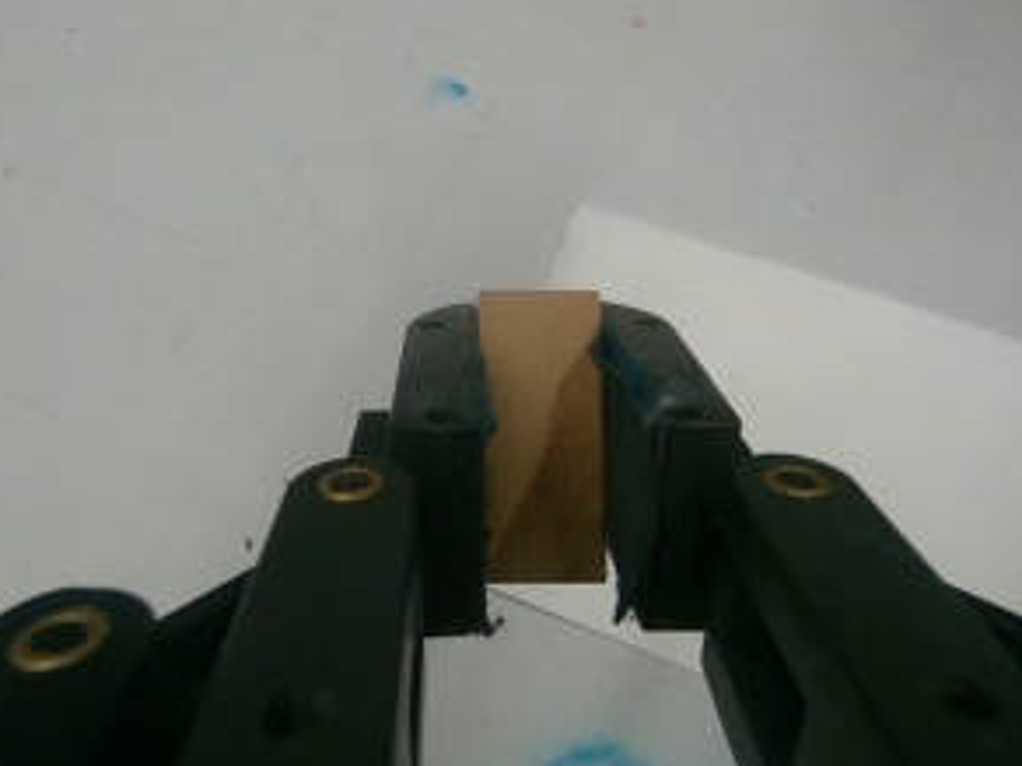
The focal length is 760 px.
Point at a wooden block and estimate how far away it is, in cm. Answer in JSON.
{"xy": [537, 323], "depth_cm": 10.4}
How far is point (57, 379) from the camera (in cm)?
21.0
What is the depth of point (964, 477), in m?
0.18
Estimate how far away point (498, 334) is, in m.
0.10
